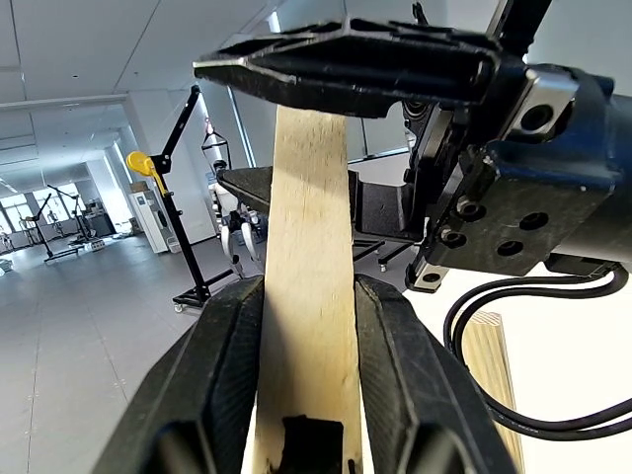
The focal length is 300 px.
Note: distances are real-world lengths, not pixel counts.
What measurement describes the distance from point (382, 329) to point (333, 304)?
23 mm

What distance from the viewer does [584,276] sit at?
127mm

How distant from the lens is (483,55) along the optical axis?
7.5 cm

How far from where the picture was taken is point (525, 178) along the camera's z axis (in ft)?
0.26

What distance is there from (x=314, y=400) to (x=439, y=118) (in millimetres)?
107

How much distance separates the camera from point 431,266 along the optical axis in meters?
0.12

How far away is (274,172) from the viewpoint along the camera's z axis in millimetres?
105

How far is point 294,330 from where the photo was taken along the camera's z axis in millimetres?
82

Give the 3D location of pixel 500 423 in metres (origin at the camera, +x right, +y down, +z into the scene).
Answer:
(0.100, 0.089, 0.163)

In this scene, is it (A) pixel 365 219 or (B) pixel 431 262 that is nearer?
(B) pixel 431 262

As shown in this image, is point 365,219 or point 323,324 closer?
point 323,324

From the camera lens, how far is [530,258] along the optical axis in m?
0.10

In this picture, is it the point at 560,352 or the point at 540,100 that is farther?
the point at 560,352

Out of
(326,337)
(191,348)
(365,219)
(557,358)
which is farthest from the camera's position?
(557,358)

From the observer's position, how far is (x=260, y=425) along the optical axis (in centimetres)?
7.4

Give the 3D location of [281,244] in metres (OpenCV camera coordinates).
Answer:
(-0.011, -0.005, 0.094)

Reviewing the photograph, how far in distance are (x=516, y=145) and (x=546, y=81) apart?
0.01 meters

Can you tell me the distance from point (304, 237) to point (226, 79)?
51mm

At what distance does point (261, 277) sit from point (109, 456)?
0.173ft

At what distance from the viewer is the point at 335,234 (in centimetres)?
9.5

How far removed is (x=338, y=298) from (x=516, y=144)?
2.55 inches

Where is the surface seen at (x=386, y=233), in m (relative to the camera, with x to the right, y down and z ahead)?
(0.034, -0.012, 0.144)

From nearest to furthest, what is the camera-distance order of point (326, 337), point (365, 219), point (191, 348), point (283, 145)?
1. point (191, 348)
2. point (326, 337)
3. point (283, 145)
4. point (365, 219)
